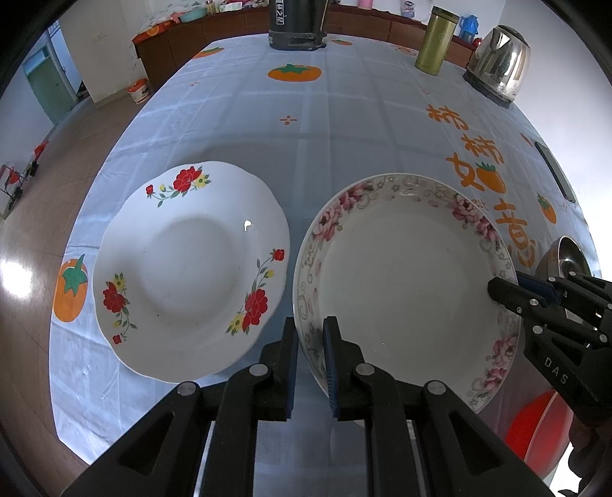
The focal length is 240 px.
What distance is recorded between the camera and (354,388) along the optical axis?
0.072 m

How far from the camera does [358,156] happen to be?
0.226 meters

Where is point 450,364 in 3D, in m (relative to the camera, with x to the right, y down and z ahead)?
(0.104, 0.074, 0.137)

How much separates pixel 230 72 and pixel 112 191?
0.297m

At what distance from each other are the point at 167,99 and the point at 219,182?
0.973 ft

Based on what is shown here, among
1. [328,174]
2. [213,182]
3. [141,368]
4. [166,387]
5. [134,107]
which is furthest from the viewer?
[134,107]

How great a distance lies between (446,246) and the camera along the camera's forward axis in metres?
0.161

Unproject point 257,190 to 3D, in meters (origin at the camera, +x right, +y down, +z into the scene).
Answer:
(-0.039, -0.056, 0.173)

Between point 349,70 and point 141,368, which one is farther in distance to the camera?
point 349,70

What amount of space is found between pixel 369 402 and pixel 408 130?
30.8 cm

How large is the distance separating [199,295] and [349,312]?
0.116 m

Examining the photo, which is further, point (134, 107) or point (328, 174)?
point (134, 107)

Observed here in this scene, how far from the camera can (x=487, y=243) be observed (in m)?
0.151

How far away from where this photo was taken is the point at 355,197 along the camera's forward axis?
0.481ft

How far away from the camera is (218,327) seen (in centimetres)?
15.7

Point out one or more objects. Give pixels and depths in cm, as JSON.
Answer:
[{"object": "tablecloth", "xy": [344, 126], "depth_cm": 24.4}, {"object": "whole red-flowered plate", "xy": [191, 267], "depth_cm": 17.9}, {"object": "pink-flowered plate", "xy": [402, 278], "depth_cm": 15.3}]

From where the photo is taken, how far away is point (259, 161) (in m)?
0.220

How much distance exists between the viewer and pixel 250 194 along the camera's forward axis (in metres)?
0.176
